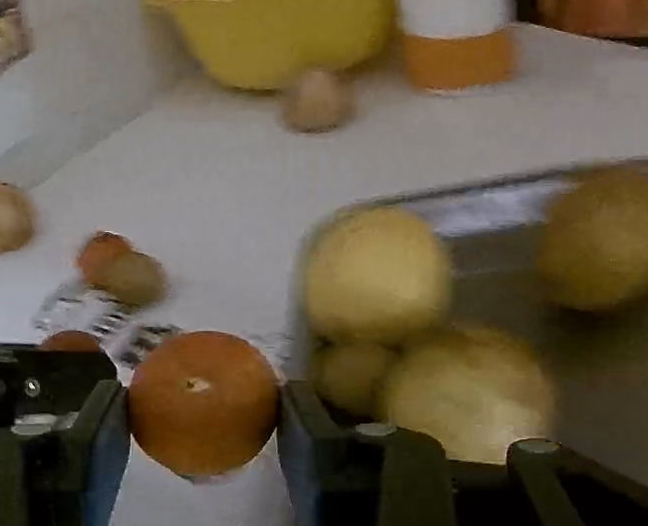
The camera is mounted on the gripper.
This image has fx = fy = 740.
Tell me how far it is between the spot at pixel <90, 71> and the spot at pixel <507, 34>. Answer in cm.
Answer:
Measured in 3D, the distance from the spot at pixel <90, 71> to the spot at pixel <507, 34> is 30.5 centimeters.
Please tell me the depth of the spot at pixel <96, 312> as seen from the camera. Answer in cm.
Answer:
The image puts the spot at pixel <96, 312> at a depth of 35.4 centimeters.
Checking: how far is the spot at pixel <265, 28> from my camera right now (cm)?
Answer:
From the viewpoint of this photo, the spot at pixel <265, 28> is 49.1 centimeters away.
